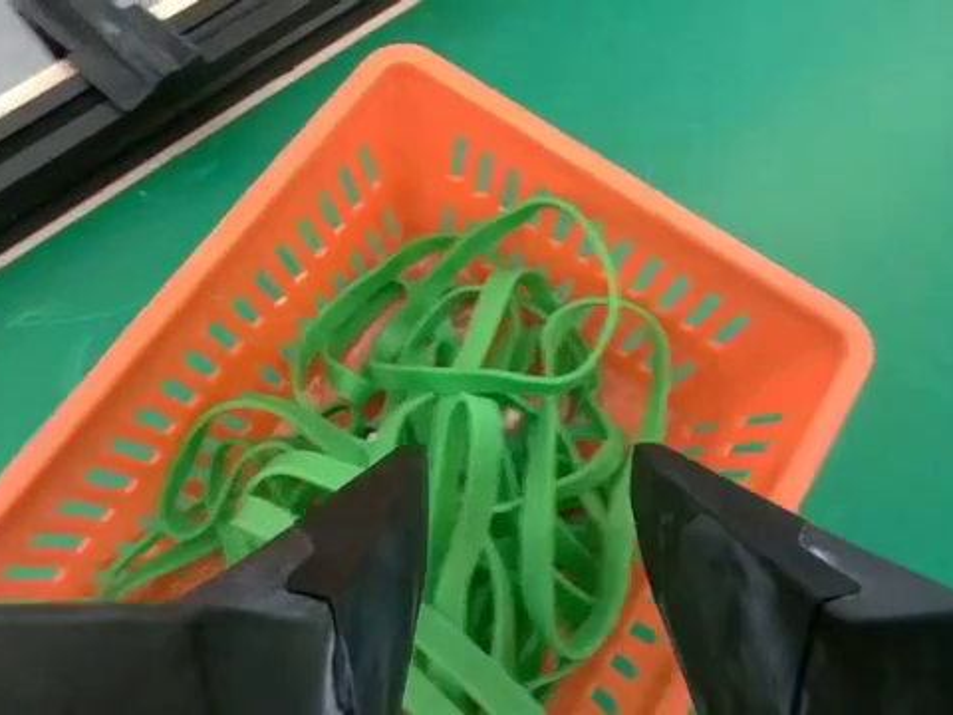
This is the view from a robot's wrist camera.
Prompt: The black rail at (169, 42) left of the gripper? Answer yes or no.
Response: Yes.

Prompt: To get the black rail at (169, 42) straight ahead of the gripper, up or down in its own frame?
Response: Move up.

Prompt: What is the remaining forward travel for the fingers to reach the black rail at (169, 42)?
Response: Close to 9.9 cm.

